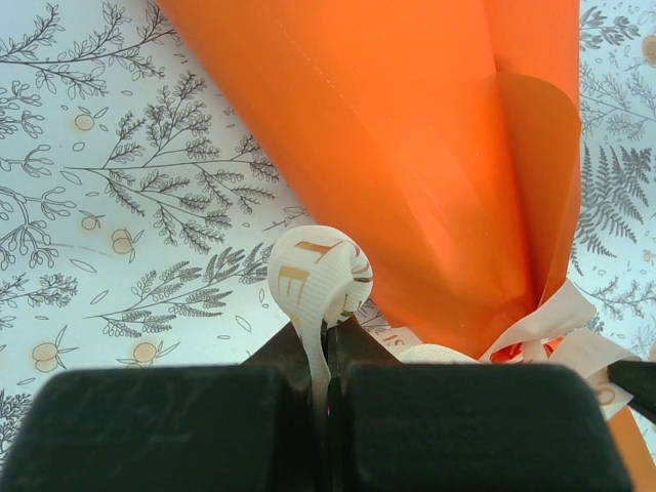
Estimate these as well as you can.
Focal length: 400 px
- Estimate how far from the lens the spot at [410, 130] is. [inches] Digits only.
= 6.9
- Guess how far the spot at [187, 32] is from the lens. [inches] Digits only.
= 7.1
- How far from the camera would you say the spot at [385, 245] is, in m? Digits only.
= 0.194
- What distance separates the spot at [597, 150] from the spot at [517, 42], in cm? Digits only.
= 21.1
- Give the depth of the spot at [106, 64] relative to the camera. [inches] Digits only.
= 8.7
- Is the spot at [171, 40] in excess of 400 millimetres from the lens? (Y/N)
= N
